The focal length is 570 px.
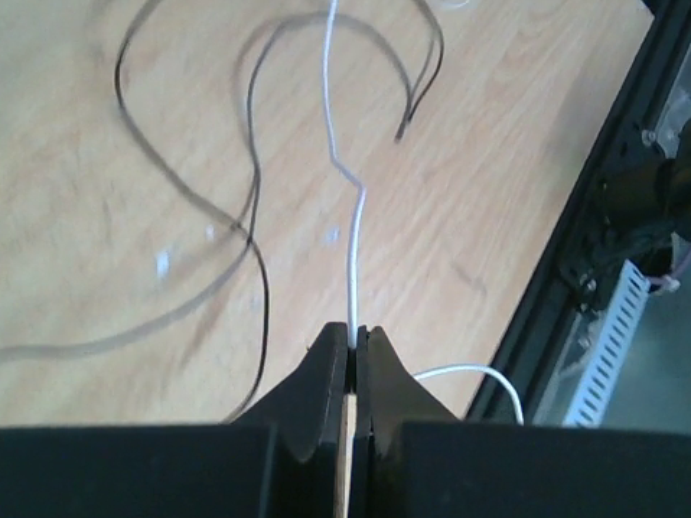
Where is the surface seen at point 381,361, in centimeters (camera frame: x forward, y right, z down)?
(11.1, 0.7, 2.0)

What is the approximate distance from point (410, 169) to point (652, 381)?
0.325 m

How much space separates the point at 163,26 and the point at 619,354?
0.462 meters

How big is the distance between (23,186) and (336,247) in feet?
0.637

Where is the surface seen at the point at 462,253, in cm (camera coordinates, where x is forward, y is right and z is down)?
(44.9, 9.3, -0.4)

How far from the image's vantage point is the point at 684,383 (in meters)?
0.557

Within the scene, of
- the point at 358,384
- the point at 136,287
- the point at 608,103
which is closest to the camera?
the point at 358,384

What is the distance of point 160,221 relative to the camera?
13.54 inches

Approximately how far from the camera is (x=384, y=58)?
17.16 inches

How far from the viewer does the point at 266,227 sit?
14.77 inches

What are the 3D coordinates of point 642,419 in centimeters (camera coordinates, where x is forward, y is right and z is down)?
(52.2, 28.1, 15.1)

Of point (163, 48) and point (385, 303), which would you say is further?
point (385, 303)

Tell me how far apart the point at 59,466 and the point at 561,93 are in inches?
22.24

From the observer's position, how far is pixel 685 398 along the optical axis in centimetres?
55.6

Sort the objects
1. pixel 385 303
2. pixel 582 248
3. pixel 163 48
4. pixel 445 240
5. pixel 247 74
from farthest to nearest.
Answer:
pixel 582 248 > pixel 445 240 > pixel 385 303 > pixel 247 74 > pixel 163 48

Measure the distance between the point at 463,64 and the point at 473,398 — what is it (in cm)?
27.4

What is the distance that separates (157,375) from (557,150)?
0.392 meters

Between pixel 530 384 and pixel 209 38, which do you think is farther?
pixel 530 384

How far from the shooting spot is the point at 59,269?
12.41 inches

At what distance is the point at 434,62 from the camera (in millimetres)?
459

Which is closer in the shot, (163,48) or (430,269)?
(163,48)

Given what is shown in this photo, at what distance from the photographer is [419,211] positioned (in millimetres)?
434

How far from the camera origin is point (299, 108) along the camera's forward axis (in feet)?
1.302
